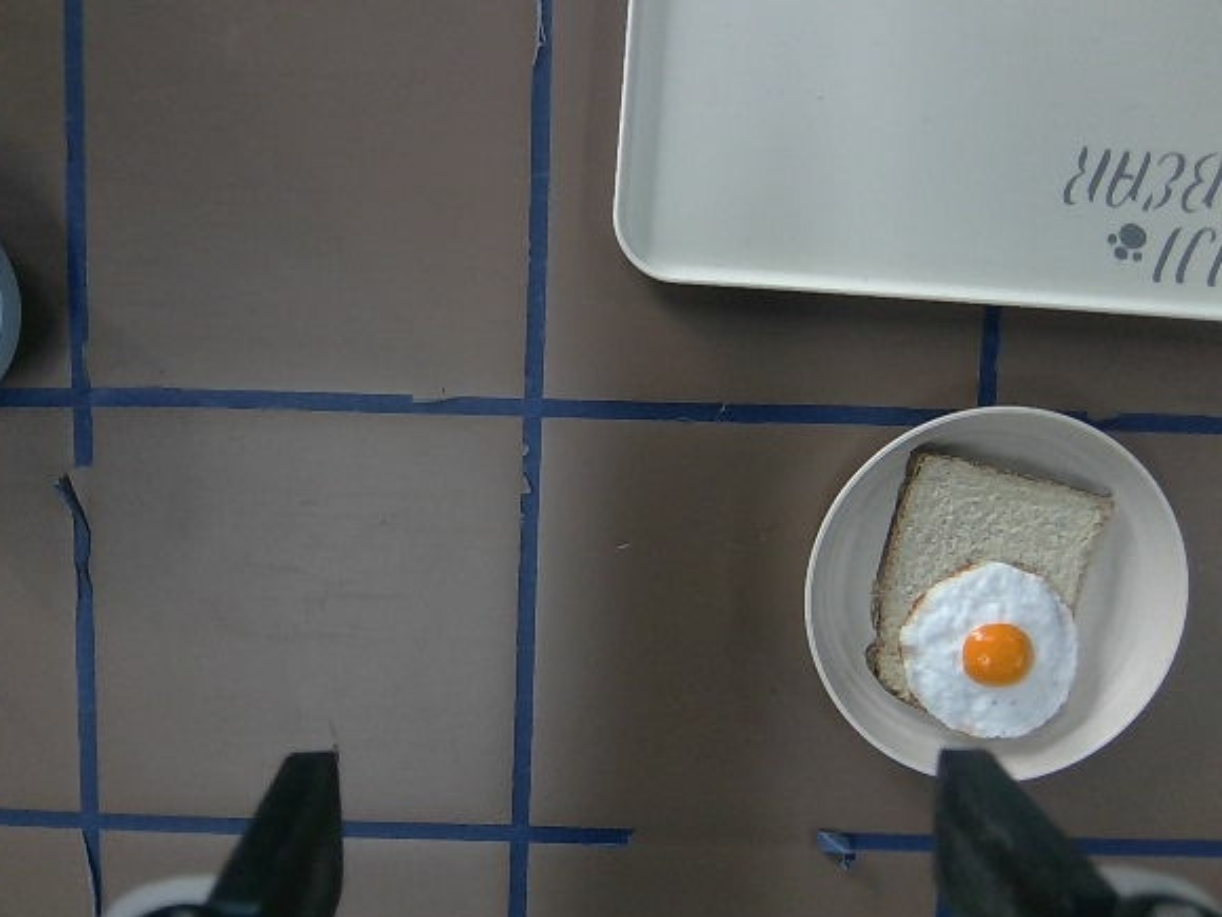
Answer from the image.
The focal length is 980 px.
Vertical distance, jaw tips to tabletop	14.3 inches
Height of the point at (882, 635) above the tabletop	0.7 inches
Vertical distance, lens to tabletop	20.3 inches
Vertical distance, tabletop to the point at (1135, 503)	0.8 inches
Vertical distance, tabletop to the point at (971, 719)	1.0 inches
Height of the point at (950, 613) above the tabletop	1.1 inches
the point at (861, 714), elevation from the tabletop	0.8 inches
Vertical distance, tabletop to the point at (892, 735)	0.8 inches
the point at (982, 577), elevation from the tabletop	1.0 inches
